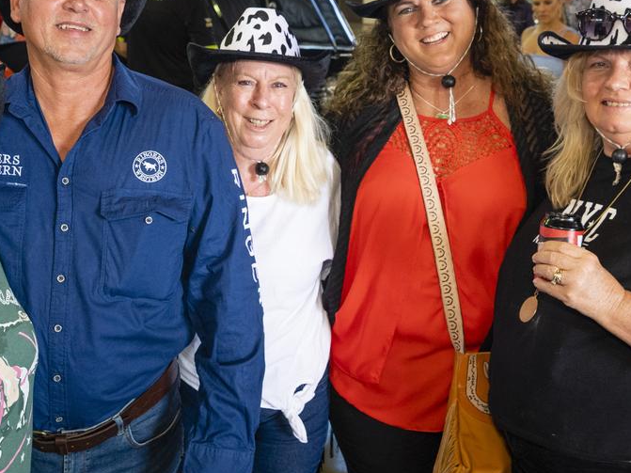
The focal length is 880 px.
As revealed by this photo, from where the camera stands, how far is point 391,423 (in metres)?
2.39

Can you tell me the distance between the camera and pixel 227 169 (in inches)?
79.0

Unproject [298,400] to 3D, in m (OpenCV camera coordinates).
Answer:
(-0.04, 0.44, 2.33)

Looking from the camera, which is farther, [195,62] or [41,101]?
[195,62]

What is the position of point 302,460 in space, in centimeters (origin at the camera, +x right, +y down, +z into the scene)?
(-4, 61, 239)

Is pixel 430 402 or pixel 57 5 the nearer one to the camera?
pixel 57 5

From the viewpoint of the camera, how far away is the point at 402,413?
93.8 inches

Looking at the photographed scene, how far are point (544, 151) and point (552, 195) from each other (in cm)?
26

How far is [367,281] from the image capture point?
2380 mm

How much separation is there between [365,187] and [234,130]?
388 millimetres

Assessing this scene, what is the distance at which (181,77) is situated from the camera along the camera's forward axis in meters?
6.55

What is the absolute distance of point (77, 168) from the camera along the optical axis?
1.88m

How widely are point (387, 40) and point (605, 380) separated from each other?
122 centimetres

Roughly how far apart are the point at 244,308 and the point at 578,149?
0.87m

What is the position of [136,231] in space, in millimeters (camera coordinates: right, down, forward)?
(-385, -10, 1894)

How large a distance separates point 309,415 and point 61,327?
0.81 m

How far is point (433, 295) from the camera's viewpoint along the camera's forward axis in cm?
233

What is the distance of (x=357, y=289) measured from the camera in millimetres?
2380

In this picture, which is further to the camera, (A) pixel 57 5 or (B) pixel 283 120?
(B) pixel 283 120

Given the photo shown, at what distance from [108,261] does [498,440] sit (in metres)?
1.06

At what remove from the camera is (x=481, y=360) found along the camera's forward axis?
225 centimetres
